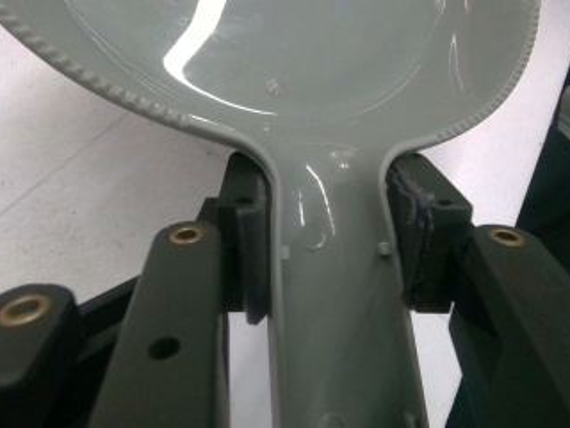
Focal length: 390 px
[request] From where this photo was taken, how far away is the dustpan handle @ (337, 295)?
[A] 15cm
[B] 9cm
[C] 5cm
[D] 3cm
[reply] B
[request] Guess how far the spot at pixel (29, 189) is from the lens.
[A] 84cm
[B] 48cm
[C] 16cm
[D] 28cm
[reply] C
[request] From this vantage point, how far off is the spot at pixel (41, 118)?
[A] 17cm
[B] 26cm
[reply] A
[request] Find the distance between the spot at pixel (100, 346) and the camera.
[A] 7cm
[B] 14cm
[reply] A
[request] Please verify whether the lens is less than 30cm from the spot at pixel (122, 205).
[A] Yes
[B] No
[reply] A
[request] I'm wondering how far the spot at pixel (122, 205) is from the dustpan handle @ (337, 295).
[A] 3cm
[B] 6cm
[C] 12cm
[reply] C
